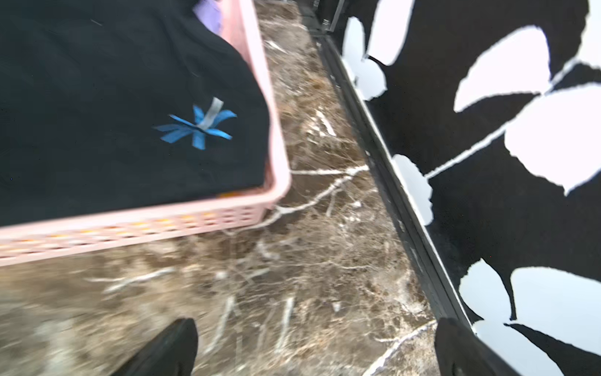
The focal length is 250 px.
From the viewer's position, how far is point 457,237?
0.31 m

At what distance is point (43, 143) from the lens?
0.511ft

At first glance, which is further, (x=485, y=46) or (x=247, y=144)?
(x=485, y=46)

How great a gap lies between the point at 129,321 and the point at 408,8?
16.60 inches

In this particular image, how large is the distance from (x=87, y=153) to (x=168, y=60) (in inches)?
4.05

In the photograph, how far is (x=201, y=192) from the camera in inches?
6.38

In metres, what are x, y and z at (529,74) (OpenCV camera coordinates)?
(0.205, -0.095, 0.210)

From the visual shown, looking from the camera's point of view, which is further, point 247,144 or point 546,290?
point 546,290

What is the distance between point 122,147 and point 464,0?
0.33 metres

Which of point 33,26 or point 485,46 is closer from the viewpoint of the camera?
point 33,26

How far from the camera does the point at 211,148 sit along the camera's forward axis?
0.16 meters

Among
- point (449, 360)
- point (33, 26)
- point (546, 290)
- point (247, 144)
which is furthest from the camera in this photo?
point (546, 290)

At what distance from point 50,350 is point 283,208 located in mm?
196

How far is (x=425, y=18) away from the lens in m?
0.29

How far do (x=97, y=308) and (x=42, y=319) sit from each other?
0.03m

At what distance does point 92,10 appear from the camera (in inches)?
8.32

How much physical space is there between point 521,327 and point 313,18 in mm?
503

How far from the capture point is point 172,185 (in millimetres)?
154

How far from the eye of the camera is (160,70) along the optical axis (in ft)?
0.69

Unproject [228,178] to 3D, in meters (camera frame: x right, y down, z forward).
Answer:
(-0.047, -0.006, 0.167)

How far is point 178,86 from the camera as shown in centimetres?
20.6

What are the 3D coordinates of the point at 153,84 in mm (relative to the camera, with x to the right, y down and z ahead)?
(-118, -77, 205)

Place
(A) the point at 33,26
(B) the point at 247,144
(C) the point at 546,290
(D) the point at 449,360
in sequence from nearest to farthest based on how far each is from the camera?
(D) the point at 449,360
(B) the point at 247,144
(A) the point at 33,26
(C) the point at 546,290
